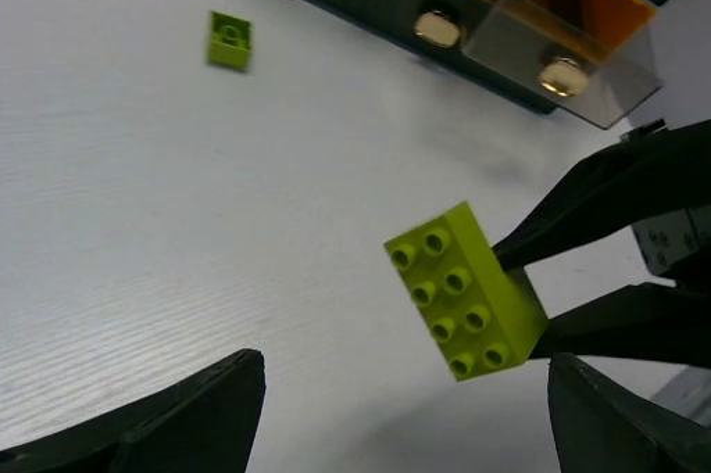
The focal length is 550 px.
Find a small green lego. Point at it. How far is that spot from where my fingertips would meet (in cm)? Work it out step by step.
Where the fingertips would meet: at (403, 363), depth ≈ 14.9 cm
Small green lego: at (483, 314), depth ≈ 20.2 cm
Forward = object depth − fingertip depth = 20.2 − 14.9 = 5.3 cm
Right of the fingertips ≈ 2.8 cm
Down from the fingertips ≈ -1.2 cm
Straight-line distance = √(forward² + right² + down²) = √(5.3² + 2.8² + (-1.2)²) = 6.1 cm
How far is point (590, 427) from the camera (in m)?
0.11
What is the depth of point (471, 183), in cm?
51.5
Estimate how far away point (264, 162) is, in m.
0.42
